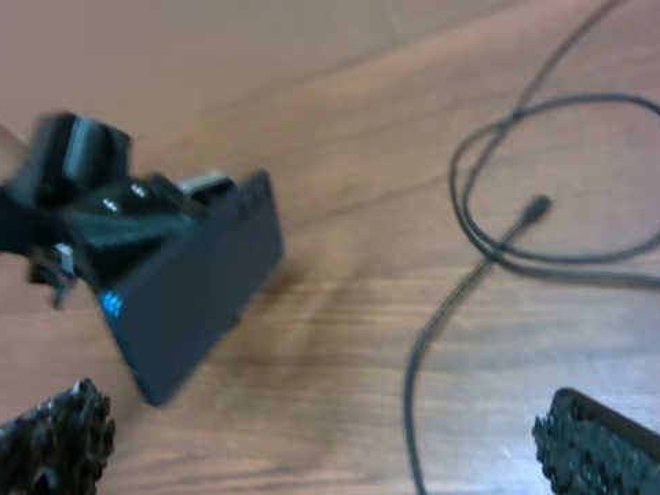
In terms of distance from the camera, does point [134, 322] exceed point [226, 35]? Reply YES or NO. NO.
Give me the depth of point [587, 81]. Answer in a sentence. I'd say 42.2 centimetres.
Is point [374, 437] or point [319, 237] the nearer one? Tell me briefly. point [374, 437]
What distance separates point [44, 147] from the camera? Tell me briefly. About 33.7 centimetres.
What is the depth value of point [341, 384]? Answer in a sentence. Its depth is about 36.5 centimetres.
